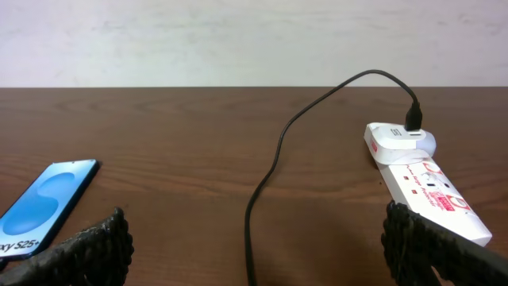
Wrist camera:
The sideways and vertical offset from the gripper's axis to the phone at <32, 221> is 25.2 centimetres to the left and 13.3 centimetres down.
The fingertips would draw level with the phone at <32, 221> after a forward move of 15.5 centimetres.
